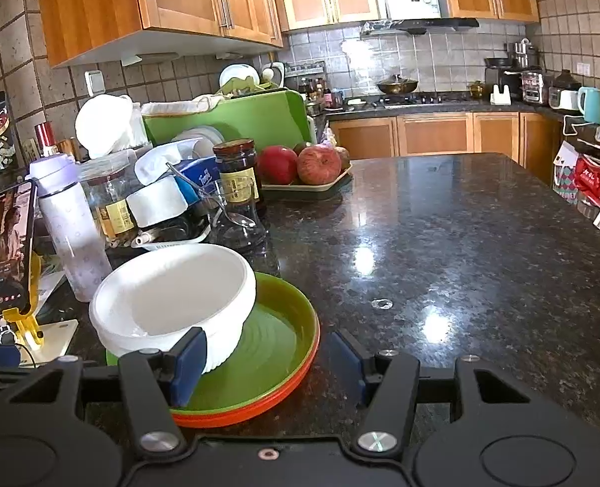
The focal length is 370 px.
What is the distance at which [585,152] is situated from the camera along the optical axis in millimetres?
1775

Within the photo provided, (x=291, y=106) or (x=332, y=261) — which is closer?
(x=332, y=261)

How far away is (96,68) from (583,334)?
4.533 ft

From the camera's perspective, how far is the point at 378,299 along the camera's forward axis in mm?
373

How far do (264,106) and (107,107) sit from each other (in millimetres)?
356

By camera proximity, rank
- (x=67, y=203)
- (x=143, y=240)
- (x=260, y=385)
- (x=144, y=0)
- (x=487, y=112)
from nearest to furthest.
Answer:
(x=260, y=385) → (x=67, y=203) → (x=143, y=240) → (x=144, y=0) → (x=487, y=112)

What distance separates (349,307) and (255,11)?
2012 millimetres

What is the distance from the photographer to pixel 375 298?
37.6 cm

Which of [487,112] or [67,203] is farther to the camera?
[487,112]

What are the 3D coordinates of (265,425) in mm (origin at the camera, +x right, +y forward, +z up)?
(-24, 251, -134)

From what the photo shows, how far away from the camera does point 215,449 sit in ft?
0.178

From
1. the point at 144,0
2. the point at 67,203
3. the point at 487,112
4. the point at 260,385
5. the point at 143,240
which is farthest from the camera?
the point at 487,112

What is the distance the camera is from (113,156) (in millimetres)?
543

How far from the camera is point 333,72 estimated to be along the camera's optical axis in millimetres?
3032

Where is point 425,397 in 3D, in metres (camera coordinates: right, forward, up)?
(0.033, 0.087, -0.040)

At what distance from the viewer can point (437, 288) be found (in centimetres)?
37.2

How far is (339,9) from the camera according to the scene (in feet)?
8.148

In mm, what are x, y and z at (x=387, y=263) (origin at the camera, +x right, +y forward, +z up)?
(104, 434, -23)

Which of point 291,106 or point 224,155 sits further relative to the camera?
point 291,106

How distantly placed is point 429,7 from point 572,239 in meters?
2.776

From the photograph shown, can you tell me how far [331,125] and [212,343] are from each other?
2622mm

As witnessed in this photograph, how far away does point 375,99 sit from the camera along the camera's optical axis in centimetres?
289.1

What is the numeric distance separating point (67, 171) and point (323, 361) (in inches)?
14.41
